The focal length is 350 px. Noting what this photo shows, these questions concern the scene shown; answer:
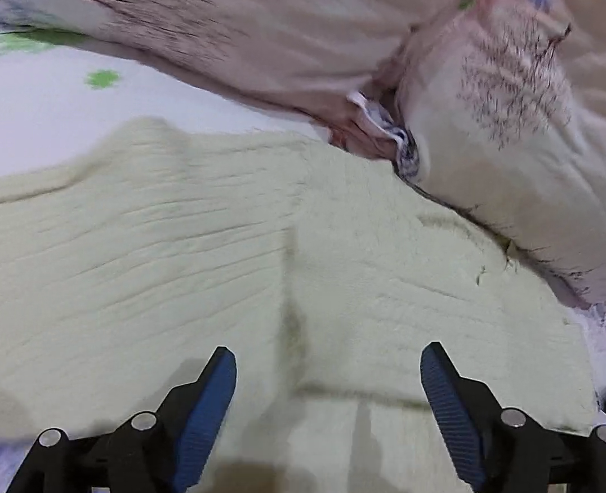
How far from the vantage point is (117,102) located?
8.11 inches

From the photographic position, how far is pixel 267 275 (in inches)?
7.28

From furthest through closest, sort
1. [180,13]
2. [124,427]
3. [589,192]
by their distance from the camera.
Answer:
[589,192] → [180,13] → [124,427]

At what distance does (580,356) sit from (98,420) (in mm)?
517

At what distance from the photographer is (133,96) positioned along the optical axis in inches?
8.47

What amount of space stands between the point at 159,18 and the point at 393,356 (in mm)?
290

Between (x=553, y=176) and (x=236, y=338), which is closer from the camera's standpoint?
(x=236, y=338)

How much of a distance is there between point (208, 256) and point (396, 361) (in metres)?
0.126

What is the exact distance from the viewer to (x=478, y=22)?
228 mm

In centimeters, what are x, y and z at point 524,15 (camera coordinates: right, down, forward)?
(18.3, -20.2, 20.1)

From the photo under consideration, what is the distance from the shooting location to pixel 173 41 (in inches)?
8.70

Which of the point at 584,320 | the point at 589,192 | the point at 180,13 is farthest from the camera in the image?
the point at 584,320

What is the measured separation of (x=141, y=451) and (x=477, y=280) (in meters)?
0.306

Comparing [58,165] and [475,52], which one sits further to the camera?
[475,52]

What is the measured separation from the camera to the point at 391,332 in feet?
0.682

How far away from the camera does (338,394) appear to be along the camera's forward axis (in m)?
0.167

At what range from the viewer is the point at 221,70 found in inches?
9.62

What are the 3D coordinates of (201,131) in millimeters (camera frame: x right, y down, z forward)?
(-73, -82, 230)

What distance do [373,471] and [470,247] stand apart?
9.73 inches

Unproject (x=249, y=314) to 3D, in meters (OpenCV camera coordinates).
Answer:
(-0.026, 0.033, 0.166)

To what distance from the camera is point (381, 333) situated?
0.203 meters

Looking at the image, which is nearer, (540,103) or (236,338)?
(236,338)

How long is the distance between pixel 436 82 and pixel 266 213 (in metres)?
0.196
